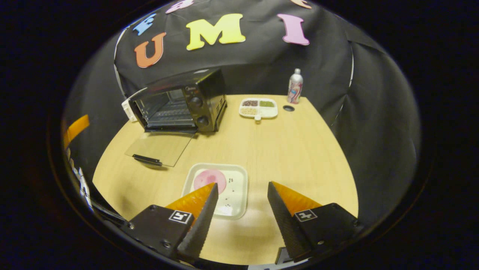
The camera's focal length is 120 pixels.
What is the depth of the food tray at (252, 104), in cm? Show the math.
True size ~ 15.9 cm
Edge pixels: (238, 108), (277, 110)
Size in pixels = sqrt((277 - 238)**2 + (110 - 108)**2) = 39 px
Distance from the camera = focal length * true size / size in pixels = 120 * 15.9 / 39 = 48.9 cm
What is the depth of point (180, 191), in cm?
24.0
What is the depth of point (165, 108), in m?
0.488
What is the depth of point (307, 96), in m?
0.652
